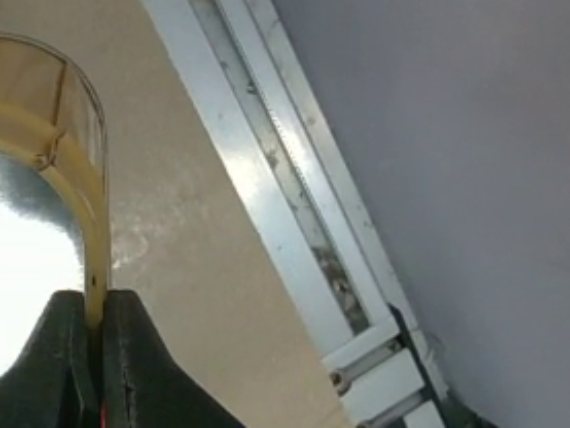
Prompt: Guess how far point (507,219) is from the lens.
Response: About 305 mm from the camera.

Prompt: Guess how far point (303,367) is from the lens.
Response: About 369 mm from the camera.

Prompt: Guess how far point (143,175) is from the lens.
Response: About 323 mm from the camera.

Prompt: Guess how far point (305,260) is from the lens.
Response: About 378 mm from the camera.

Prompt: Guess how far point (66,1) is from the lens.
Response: About 297 mm from the camera.

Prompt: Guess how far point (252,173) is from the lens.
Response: About 358 mm from the camera.

